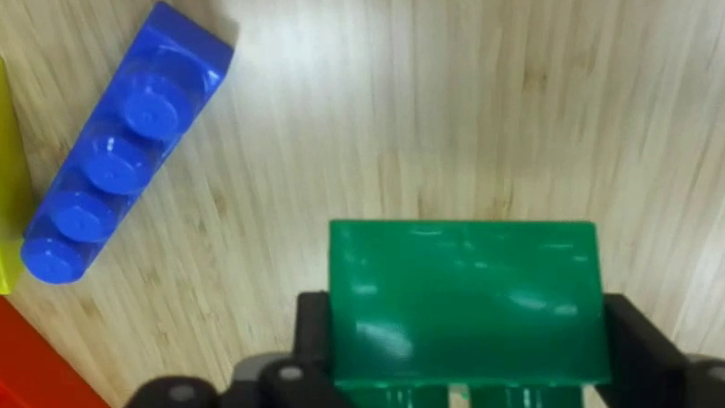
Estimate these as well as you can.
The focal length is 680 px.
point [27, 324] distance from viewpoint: 37 cm
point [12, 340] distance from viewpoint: 36 cm
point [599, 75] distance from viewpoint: 25 cm
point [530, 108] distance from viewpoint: 26 cm
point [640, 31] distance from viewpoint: 24 cm
